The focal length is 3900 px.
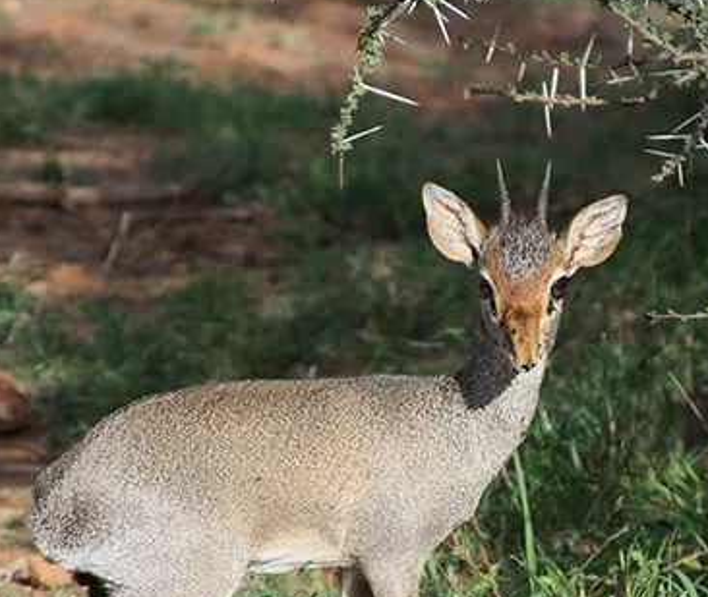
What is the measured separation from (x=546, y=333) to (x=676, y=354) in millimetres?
4140

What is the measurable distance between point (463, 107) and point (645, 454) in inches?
363

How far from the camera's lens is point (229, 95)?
756 inches

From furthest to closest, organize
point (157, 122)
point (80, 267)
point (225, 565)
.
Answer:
point (157, 122) > point (80, 267) > point (225, 565)

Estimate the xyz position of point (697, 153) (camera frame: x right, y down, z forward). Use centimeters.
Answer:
(145, -61, 1644)

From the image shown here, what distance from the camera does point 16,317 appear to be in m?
13.7

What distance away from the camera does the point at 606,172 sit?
17197 mm

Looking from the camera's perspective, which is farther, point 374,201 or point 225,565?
point 374,201

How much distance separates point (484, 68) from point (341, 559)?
1273cm

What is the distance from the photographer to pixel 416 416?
8370 millimetres

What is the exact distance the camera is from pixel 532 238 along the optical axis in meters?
8.14

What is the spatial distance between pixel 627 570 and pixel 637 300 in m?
4.39

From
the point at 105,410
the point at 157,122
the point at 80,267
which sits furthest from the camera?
the point at 157,122

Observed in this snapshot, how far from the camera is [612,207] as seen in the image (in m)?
8.42

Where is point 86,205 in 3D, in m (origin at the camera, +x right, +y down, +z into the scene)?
(-1.13, -0.39, 16.45)

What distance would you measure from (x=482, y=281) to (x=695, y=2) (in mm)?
758

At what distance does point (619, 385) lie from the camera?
11.4 meters

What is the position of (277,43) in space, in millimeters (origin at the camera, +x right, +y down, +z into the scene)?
(-419, -1399, 21408)

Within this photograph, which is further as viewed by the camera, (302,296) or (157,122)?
(157,122)

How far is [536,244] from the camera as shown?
8.13 metres

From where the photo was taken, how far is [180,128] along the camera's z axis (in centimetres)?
1819

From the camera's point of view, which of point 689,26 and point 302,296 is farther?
point 302,296

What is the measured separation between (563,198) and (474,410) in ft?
26.5
